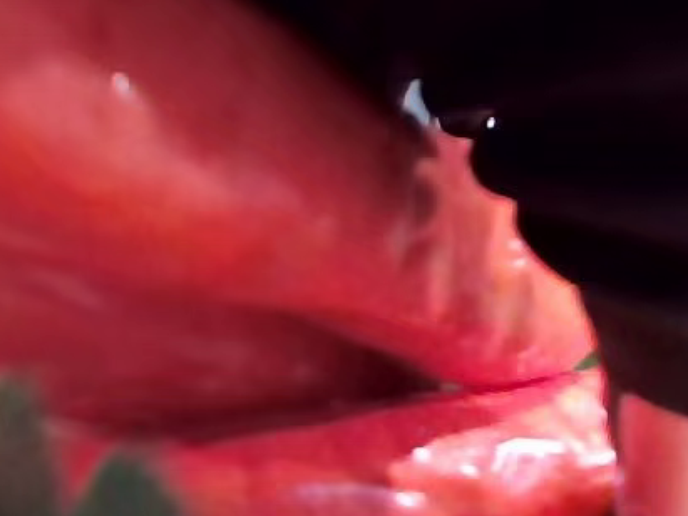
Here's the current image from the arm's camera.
Of the two, the point at (188, 282) and the point at (87, 22), which one is farther back?
the point at (188, 282)
How far from the point at (178, 488) is the point at (682, 436)? No need to be exact.
roughly 8 cm
Depth to the point at (531, 211), please. No need to be exact.
roughly 7 cm
Would you say the point at (390, 245) sits under 20 cm away from the camera? (yes/no)
yes
